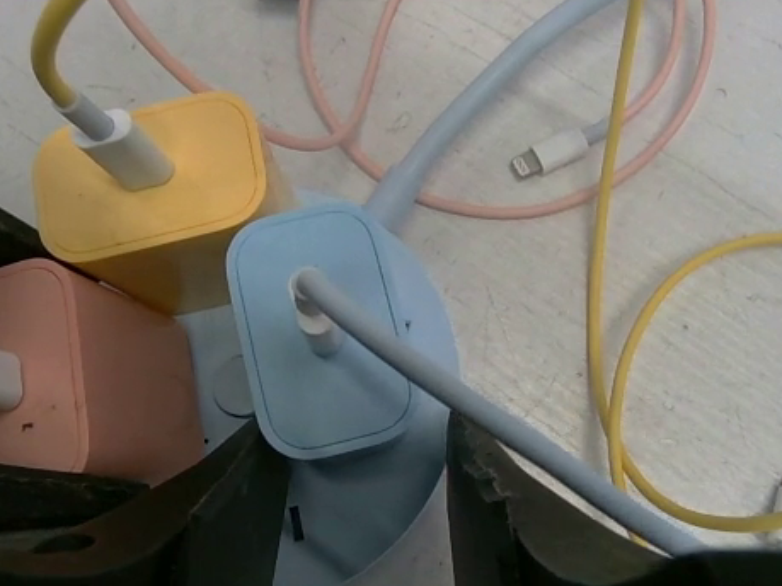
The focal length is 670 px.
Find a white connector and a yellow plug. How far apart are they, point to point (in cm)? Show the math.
White connector: pixel (563, 147), depth: about 17.8 cm
Yellow plug: pixel (154, 241), depth: about 11.7 cm
Gap across the image: about 9.4 cm
Depth gap = 17.8 - 11.7 = 6.1 cm
Straight-line distance = sqrt(gap across the image^2 + depth gap^2) = sqrt(9.4^2 + 6.1^2) = 11.2 cm
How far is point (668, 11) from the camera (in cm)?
18.7
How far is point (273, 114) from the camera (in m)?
0.192
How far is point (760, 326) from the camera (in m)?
0.170
